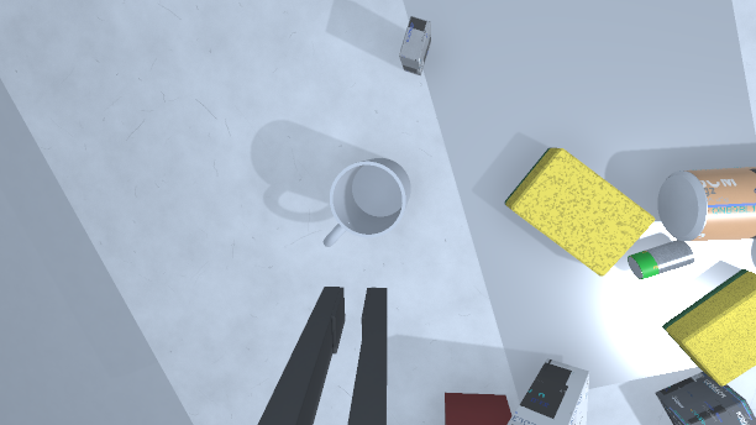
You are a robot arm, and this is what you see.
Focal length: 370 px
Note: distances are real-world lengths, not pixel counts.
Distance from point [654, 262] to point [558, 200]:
117 mm
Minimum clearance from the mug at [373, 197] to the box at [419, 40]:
91 mm
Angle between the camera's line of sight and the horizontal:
77°
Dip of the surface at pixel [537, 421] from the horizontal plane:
90°
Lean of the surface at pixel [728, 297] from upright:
0°
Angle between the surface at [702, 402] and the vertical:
0°
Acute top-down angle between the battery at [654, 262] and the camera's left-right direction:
22°
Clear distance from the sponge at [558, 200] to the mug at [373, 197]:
100 mm
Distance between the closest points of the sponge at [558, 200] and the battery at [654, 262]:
19 mm
